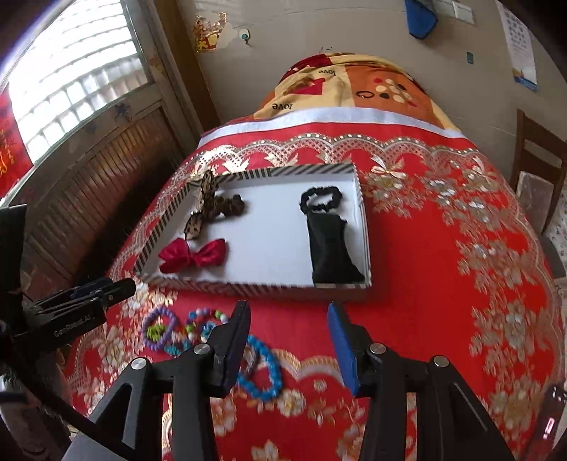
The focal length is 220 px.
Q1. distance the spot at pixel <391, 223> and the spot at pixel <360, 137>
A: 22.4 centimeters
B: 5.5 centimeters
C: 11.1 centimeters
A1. A

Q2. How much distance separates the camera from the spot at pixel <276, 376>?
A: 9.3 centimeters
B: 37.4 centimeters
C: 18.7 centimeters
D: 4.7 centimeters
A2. C

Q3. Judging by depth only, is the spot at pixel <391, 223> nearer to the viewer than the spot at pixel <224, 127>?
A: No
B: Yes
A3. B

